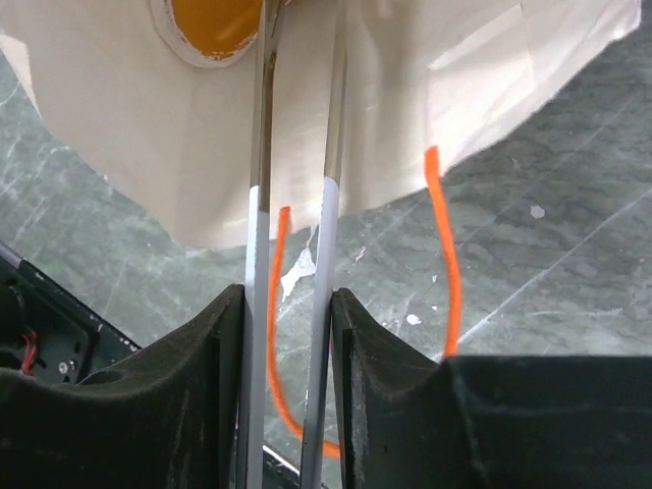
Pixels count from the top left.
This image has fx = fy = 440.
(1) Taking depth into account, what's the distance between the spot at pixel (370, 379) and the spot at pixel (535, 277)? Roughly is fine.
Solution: roughly 21 centimeters
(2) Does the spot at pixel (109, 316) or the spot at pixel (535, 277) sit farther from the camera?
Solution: the spot at pixel (109, 316)
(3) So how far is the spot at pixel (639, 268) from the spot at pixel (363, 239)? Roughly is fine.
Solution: roughly 15 centimeters
